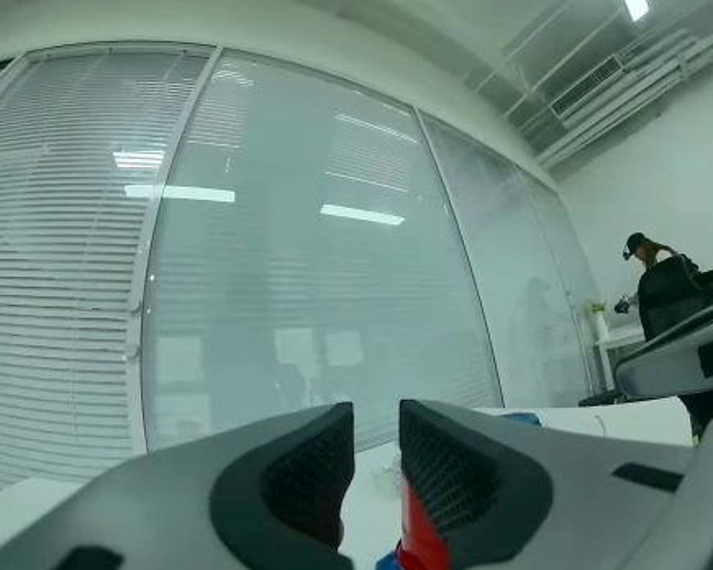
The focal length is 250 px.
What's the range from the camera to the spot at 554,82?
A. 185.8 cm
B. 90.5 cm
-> A. 185.8 cm
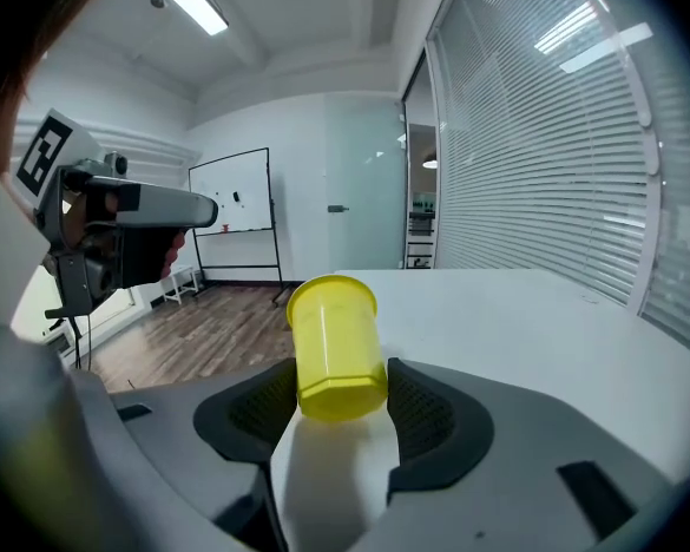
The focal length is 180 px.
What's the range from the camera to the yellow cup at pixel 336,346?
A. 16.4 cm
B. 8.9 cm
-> B. 8.9 cm
